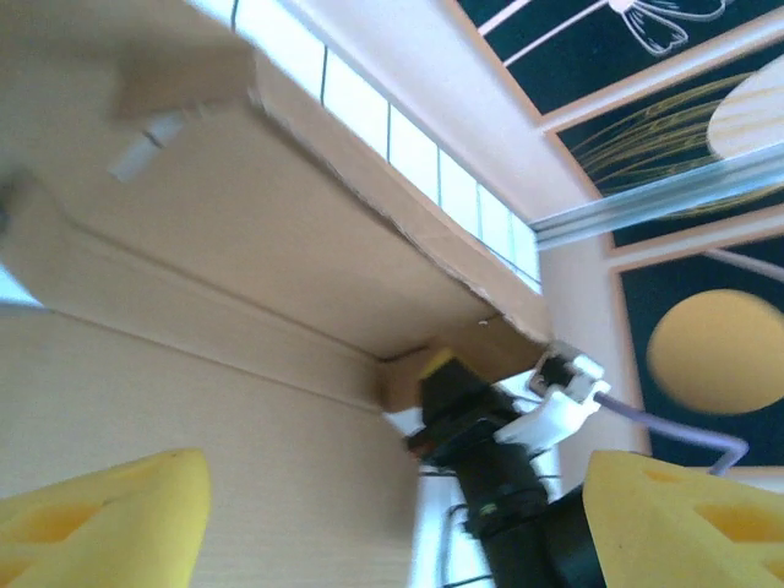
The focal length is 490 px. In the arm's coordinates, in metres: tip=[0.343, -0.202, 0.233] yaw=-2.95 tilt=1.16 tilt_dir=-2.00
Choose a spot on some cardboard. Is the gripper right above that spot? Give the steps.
Cardboard: pixel (246, 245)
Going straight down, the gripper lands at: (8, 481)
Error right in the picture ≈ 0.063 m
Error up in the picture ≈ 0.125 m
Picture right, in the arm's axes = (cos(yaw), sin(yaw)) = (cos(-2.95), sin(-2.95)) = (-0.982, -0.190)
Picture up, in the arm's axes = (-sin(yaw), cos(yaw)) = (0.190, -0.982)
Move = error right × picture right + error up × picture up = 0.063 × (-0.982, -0.190) + 0.125 × (0.190, -0.982) = (-0.038, -0.135) m
Goal = tip + move = (0.343, -0.202) + (-0.038, -0.135) = (0.305, -0.337) m
Length of the move = √((-0.038)² + (-0.135)²) = 0.140 m
Lined up (within 0.02 m)? 0.140 ≥ 0.02, so no
